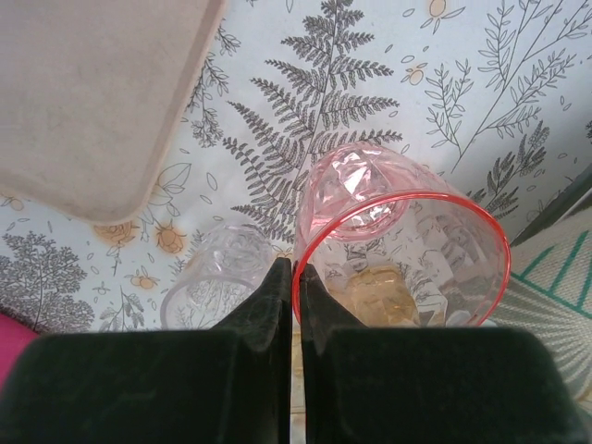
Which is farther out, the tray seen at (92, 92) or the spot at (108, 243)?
My answer is the spot at (108, 243).
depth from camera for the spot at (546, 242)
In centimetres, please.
It's about 17.4 centimetres away.
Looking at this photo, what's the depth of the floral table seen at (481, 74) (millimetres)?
Estimated at 197 millimetres.
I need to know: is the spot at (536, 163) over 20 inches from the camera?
No.
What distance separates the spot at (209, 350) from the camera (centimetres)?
Its depth is about 3.3 centimetres.
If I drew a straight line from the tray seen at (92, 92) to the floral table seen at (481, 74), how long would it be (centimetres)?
Straight line: 21.6 centimetres.
